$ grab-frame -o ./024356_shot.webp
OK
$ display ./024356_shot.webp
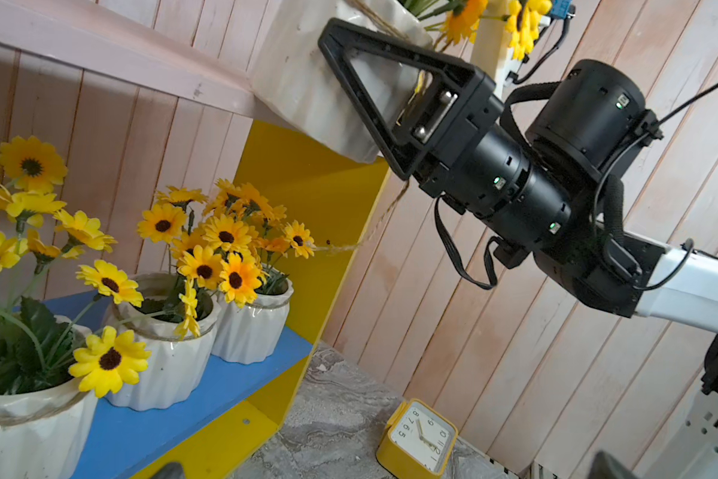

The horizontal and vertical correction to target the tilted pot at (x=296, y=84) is 5 centimetres left and 6 centimetres up.
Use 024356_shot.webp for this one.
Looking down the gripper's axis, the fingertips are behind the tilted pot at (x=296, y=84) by 16 centimetres.
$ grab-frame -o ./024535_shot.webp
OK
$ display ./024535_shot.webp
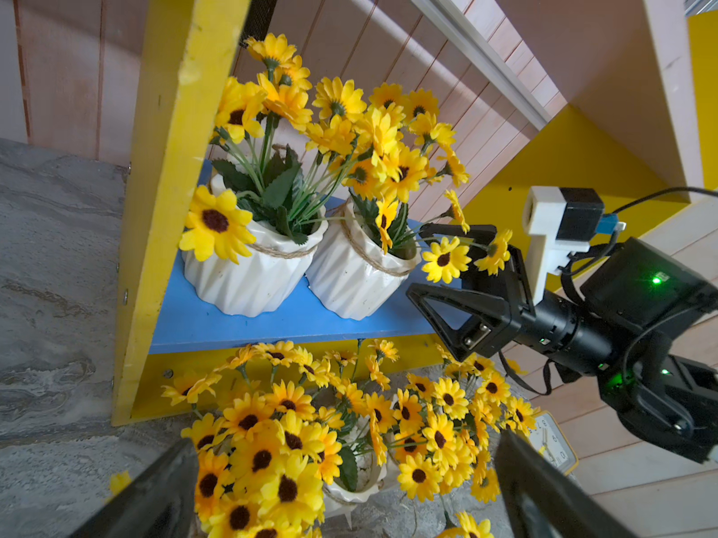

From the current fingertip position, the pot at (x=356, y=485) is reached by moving 1 centimetre right, 20 centimetres down and 11 centimetres forward.
